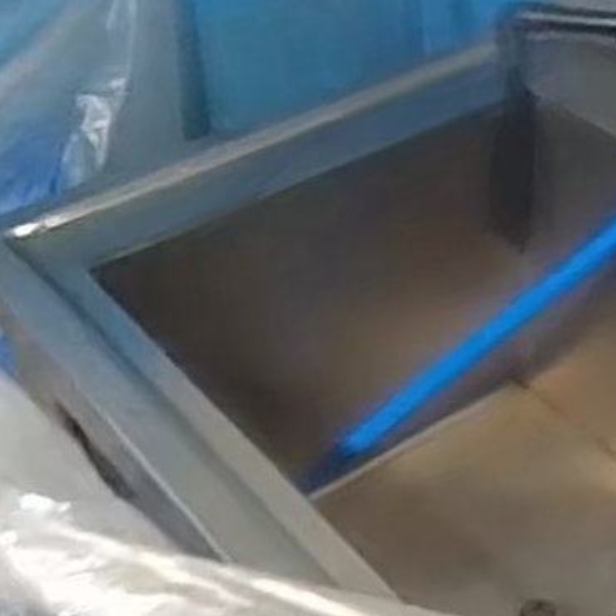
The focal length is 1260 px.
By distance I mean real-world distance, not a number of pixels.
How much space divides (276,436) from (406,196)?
0.268m

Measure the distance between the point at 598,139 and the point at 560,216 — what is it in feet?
0.400

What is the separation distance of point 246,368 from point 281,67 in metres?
0.293

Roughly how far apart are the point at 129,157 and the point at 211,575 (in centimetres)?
65.8

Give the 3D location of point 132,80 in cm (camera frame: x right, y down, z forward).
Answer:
(-15.0, -19.7, 111.2)

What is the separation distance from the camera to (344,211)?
3.874ft

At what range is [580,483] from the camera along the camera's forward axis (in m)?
1.223

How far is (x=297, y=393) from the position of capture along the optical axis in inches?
48.22

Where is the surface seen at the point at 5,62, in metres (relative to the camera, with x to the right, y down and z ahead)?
(-0.253, -0.208, 1.094)

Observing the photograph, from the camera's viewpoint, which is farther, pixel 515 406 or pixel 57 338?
pixel 515 406

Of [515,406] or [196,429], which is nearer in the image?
[196,429]

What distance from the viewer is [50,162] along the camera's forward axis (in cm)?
108.5

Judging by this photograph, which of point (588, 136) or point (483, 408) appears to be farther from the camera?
point (483, 408)

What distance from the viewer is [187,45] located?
121.6 cm

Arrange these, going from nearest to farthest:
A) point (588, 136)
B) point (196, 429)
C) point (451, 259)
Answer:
point (196, 429) → point (588, 136) → point (451, 259)

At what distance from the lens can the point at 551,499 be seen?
1218 mm

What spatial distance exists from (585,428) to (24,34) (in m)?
0.651

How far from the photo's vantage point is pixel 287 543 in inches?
28.04

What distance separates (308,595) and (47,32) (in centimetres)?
69.4

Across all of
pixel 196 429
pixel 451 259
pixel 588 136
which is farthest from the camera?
pixel 451 259

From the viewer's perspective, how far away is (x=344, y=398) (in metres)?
1.230

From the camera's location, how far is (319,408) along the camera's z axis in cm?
122.4

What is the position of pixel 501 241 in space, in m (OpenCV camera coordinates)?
(0.188, -0.065, 1.217)
